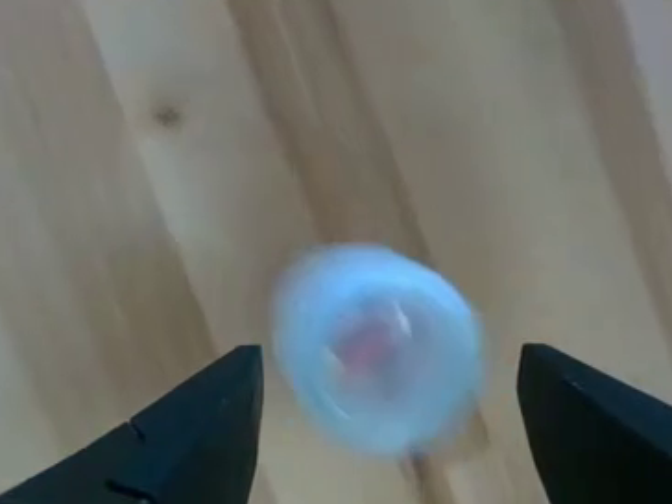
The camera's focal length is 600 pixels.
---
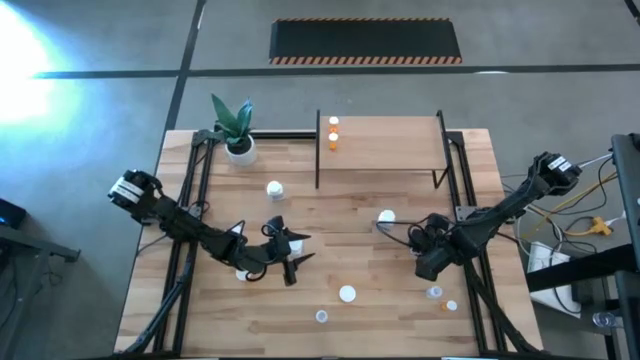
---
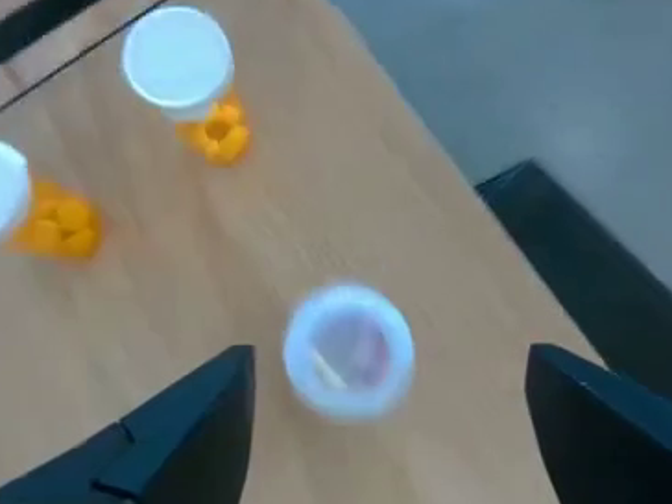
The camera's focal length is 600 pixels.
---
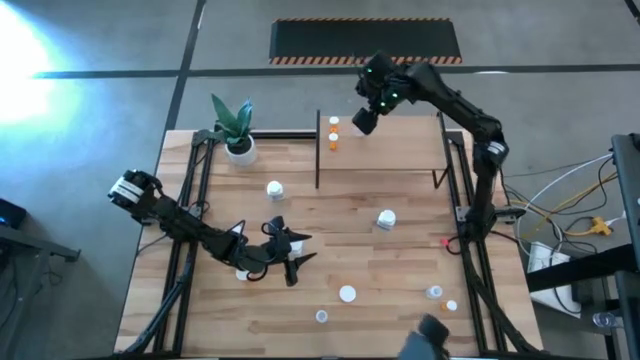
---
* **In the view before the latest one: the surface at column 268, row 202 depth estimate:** 21.6 centimetres
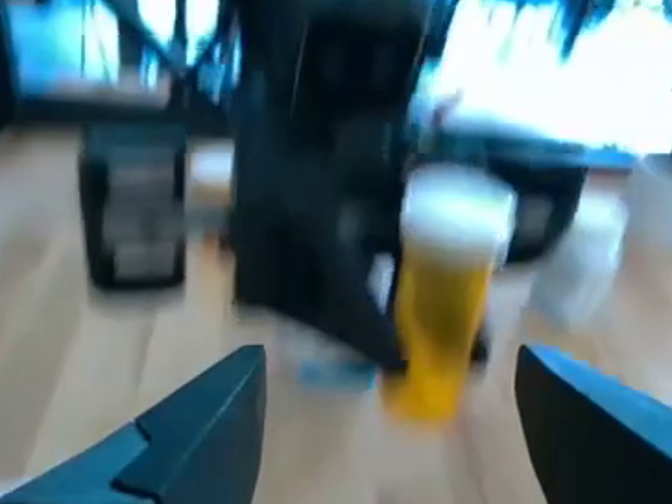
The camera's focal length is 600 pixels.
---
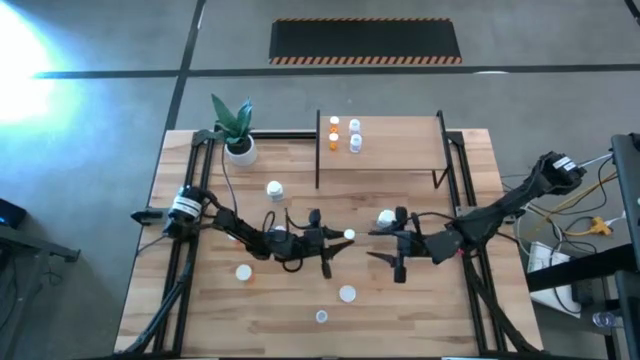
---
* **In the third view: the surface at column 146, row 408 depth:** 7.9 centimetres
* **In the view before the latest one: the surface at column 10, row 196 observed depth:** 52.2 centimetres
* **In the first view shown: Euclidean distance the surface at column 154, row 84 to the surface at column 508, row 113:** 8.8 centimetres
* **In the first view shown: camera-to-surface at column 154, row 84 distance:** 14.6 centimetres
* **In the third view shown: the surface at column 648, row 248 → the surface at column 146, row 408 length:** 128.6 centimetres
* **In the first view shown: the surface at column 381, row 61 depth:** 15.2 centimetres
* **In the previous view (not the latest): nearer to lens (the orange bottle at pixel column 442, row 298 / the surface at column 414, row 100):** the orange bottle at pixel column 442, row 298
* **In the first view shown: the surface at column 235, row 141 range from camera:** 14.9 centimetres
